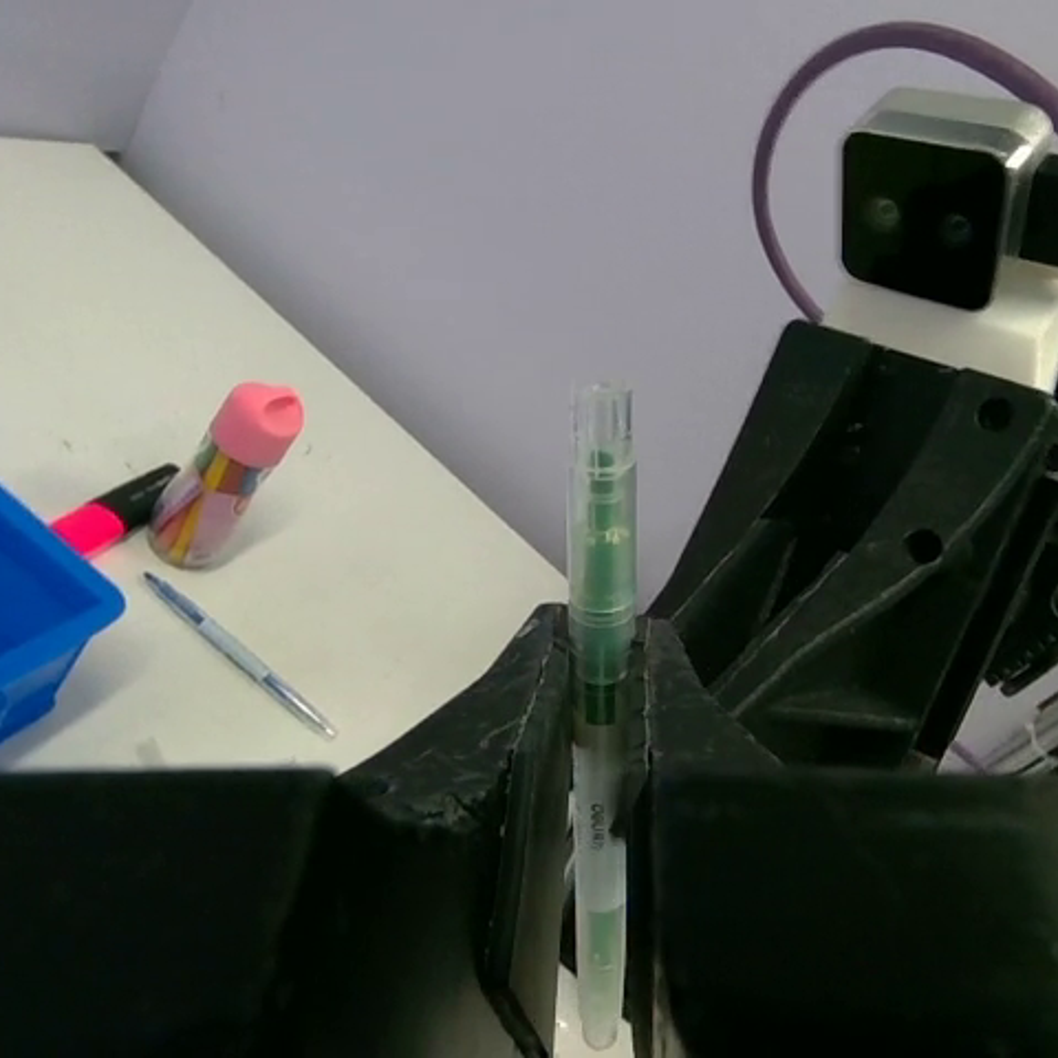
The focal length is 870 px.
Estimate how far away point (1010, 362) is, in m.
0.199
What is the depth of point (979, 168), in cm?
18.3
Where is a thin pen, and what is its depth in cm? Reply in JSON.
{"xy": [239, 655], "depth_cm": 50.4}
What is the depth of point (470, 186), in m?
0.743
